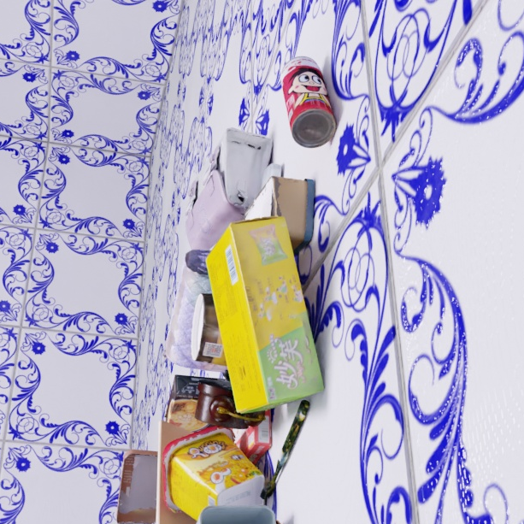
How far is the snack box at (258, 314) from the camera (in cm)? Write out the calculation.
Edge pixels: (239, 220), (281, 405)
True size: about 22.6 cm
Apparent size = sqrt((281 - 239)^2 + (405 - 220)^2) = 190 px
Focal length: about 780 px
Depth = focal length * true size / apparent size = 780 * 22.6 / 190 = 92.8 cm
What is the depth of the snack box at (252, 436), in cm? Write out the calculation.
Edge pixels: (236, 443), (273, 415)
True size: about 6.6 cm
Apparent size = sqrt((273 - 236)^2 + (443 - 415)^2) = 46 px
Depth = focal length * true size / apparent size = 780 * 6.6 / 46 = 111.9 cm
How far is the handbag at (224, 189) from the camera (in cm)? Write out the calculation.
Edge pixels: (255, 134), (195, 250)
True size: about 21.6 cm
Apparent size = sqrt((255 - 195)^2 + (250 - 134)^2) = 131 px
Depth = focal length * true size / apparent size = 780 * 21.6 / 131 = 128.6 cm
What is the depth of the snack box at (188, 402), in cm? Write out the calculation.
Edge pixels: (171, 388), (229, 388)
True size: about 9.4 cm
Apparent size = 229 - 171 = 58 px
Depth = focal length * true size / apparent size = 780 * 9.4 / 58 = 126.4 cm
